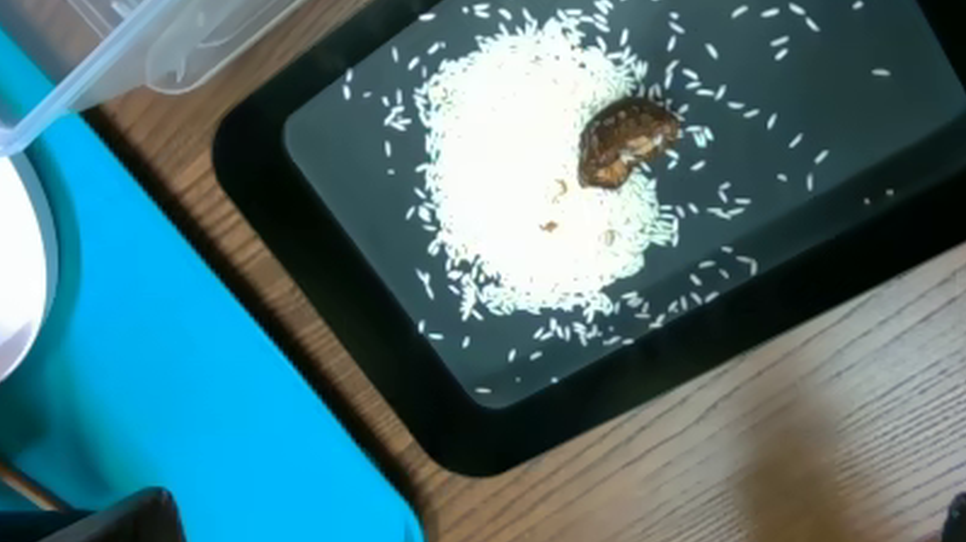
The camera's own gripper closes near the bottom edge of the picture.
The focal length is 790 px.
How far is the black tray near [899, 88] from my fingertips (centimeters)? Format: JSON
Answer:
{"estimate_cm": 26.0}
